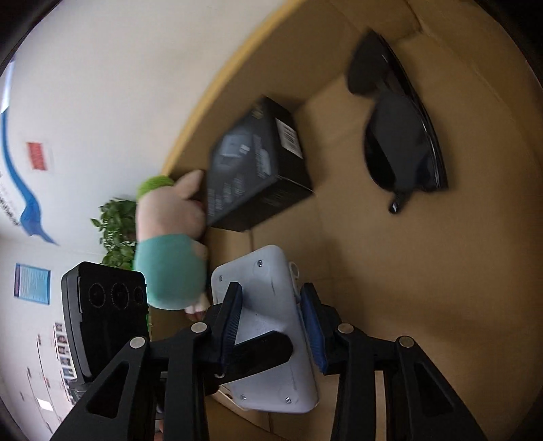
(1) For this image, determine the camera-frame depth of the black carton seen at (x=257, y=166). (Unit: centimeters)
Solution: about 14.5 centimetres
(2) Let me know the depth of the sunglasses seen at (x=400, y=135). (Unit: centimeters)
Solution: about 8.0 centimetres
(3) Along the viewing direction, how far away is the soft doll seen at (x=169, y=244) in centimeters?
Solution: about 22.7 centimetres
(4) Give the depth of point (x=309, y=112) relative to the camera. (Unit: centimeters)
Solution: about 16.6 centimetres
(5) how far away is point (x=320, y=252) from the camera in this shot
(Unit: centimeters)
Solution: about 14.5 centimetres
